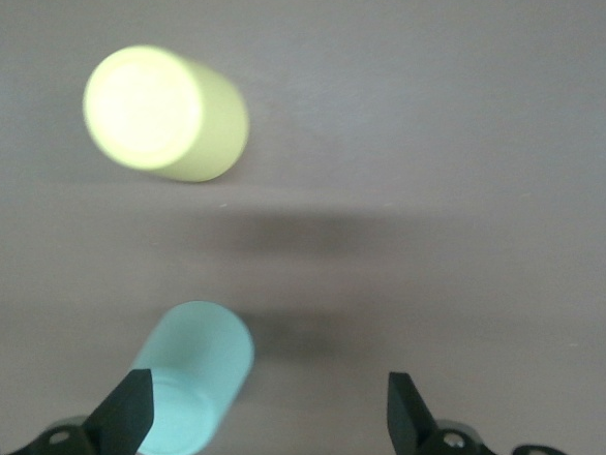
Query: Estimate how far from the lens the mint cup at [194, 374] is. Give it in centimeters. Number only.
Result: 22
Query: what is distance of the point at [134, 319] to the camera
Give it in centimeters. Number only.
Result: 29
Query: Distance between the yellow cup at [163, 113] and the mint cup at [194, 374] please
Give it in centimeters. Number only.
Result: 14
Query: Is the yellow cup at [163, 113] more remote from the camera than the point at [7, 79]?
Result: no
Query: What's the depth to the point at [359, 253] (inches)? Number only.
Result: 11
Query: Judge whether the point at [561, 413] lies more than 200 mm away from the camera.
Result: yes
